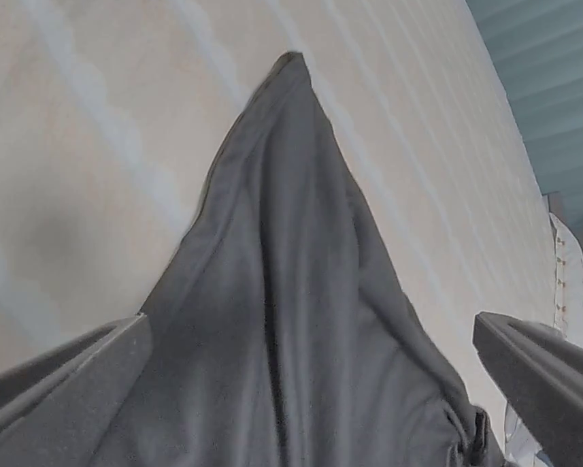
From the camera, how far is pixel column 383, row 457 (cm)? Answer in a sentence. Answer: From the viewpoint of this photo, pixel column 383, row 457 is 25 cm away.
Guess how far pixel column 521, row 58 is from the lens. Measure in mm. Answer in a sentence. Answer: The camera is separated from pixel column 521, row 58 by 1091 mm.
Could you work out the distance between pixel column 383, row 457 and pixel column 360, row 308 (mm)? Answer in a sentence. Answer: From pixel column 383, row 457 to pixel column 360, row 308 it is 123 mm.
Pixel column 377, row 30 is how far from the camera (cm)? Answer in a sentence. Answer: From the viewpoint of this photo, pixel column 377, row 30 is 33 cm away.
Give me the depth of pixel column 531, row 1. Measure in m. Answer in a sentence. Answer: Pixel column 531, row 1 sits 0.93 m from the camera.
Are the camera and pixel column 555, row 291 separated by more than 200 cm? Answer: nope
